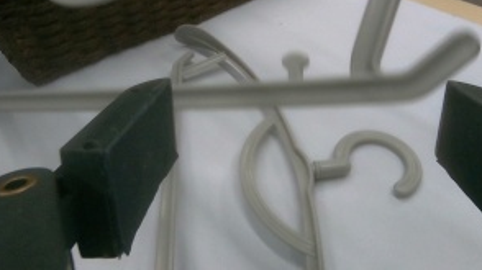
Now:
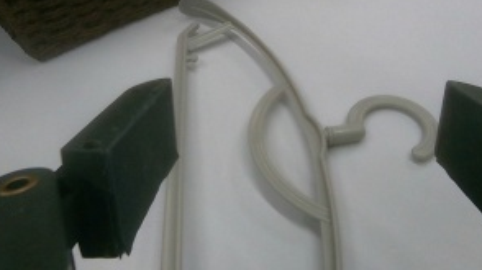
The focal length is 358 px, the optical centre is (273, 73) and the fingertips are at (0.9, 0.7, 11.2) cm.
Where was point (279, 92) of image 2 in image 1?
[270, 125]
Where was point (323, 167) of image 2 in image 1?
[310, 201]
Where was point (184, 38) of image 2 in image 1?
[179, 66]
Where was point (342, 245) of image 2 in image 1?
out of view
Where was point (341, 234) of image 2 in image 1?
[326, 268]
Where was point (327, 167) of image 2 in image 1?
[313, 201]
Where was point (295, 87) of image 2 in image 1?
[285, 120]
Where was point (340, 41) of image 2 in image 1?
[329, 75]
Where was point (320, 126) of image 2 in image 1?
[308, 160]
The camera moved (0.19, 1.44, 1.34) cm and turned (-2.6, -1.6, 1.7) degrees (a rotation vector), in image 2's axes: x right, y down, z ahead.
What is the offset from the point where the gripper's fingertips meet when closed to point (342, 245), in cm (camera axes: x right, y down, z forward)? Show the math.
In image 1: out of view, so can't triangulate
Depth ≈ 19.8 cm
Right of the camera = (x − centre x) × depth ÷ focal length = (342 − 273) × 19.8 ÷ 358 = 3.8 cm
Down from the camera = (y − centre y) × depth ÷ focal length = (245 − 73) × 19.8 ÷ 358 = 9.5 cm
Offset = (right, down, depth) − fingertips = (3.8, 9.5, 19.8) − (0.9, 0.7, 11.2) = (2.9, 8.8, 8.6) cm
If I closed now, would that point be between the fingertips? no
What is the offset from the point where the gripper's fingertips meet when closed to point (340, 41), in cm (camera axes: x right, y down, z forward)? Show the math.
In image 1: (329, 75)
Lens distortion: small
Without the rotation = (329, 75) rotated by (2.6, 1.6, -1.7) degrees = (339, 57)
Disparity in y = 57 − 41 = 16 px
Pixels from centre = 57 − 73 = -16 px
Depth = (focal length × move down − pixels from centre × move ahead) ÷ disparity = (358 × 1.44 − (-16) × 1.34) ÷ 16 = (515.52 − (-21.44)) ÷ 16 = 536.96 ÷ 16 = 33.6 cm
Right of the camera = (x − centre x) × depth ÷ focal length = (340 − 273) × 33.6 ÷ 358 = 6.3 cm
Down from the camera = (y − centre y) × depth ÷ focal length = (41 − 73) × 33.6 ÷ 358 = -3.0 cm
Offset = (right, down, depth) − fingertips = (6.3, -3.0, 33.6) − (0.9, 0.7, 11.2) = (5.4, -3.7, 22.4) cm
If I closed now, would that point be between the fingertips? no
